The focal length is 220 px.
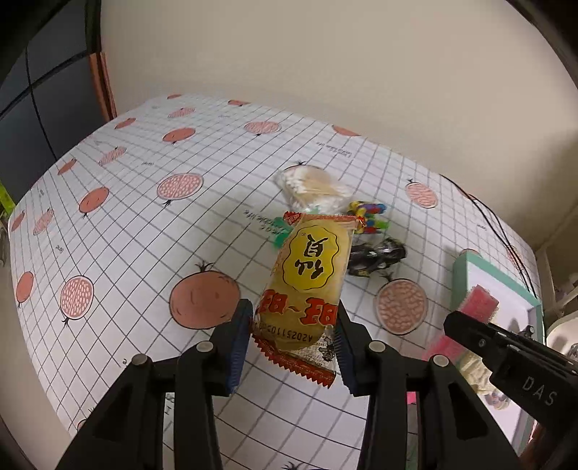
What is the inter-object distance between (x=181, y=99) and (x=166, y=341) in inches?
25.45

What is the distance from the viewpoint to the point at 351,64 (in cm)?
31.0

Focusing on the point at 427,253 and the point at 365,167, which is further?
the point at 365,167

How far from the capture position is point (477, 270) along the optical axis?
21.0 cm

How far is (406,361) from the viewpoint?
0.234 ft

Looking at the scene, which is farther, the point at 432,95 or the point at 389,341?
the point at 432,95

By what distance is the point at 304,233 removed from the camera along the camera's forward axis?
12.9 cm

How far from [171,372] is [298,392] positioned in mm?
137

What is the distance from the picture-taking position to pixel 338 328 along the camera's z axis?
0.099m

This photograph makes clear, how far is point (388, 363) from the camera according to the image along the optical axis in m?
0.067

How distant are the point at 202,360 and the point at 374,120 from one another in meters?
0.477

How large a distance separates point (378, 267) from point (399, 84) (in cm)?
36.2

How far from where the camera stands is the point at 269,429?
0.146 metres

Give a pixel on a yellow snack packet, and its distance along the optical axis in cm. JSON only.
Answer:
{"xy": [307, 282], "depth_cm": 11.1}

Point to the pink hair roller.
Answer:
(477,302)

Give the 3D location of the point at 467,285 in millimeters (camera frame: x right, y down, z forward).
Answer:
(216, 46, 200)

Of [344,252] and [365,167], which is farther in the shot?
[365,167]

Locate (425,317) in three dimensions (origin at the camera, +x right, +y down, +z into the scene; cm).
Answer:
(14.2, 7.2, 19.1)

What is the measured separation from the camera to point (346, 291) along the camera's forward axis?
219mm
